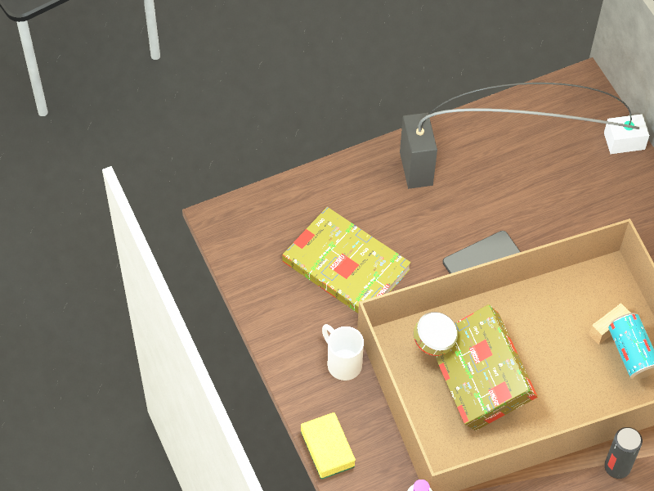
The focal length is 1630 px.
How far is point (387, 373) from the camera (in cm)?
321.5
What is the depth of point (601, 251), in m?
3.460
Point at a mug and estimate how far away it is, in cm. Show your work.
Pixel: (344, 352)
Edge pixels: (342, 326), (342, 380)
Span in pixels = 380 - 326 = 54 px
True span ≈ 11.1 cm
Distance = focal length * true span / span in pixels = 1630 * 11.1 / 54 = 335.1 cm
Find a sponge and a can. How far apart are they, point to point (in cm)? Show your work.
Sponge: pixel (328, 445), depth ≈ 320.7 cm
Can: pixel (435, 333), depth ≈ 324.4 cm
Offset across the image ≈ 30.5 cm
Depth offset = 324.4 - 320.7 = 3.7 cm
Distance = sqrt(offset across the image^2 + depth offset^2) = sqrt(30.5^2 + 3.7^2) = 30.7 cm
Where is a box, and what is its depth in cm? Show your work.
Pixel: (485, 370)
Edge pixels: (459, 320), (503, 415)
Span in pixels = sqrt((503 - 459)^2 + (415 - 320)^2) = 105 px
True span ≈ 21.1 cm
Distance = focal length * true span / span in pixels = 1630 * 21.1 / 105 = 327.6 cm
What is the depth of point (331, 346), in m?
3.306
